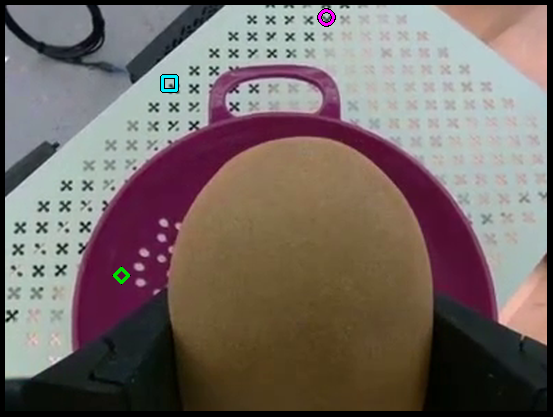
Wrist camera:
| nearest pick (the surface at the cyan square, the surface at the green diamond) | the surface at the green diamond |
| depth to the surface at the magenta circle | 10.6 inches |
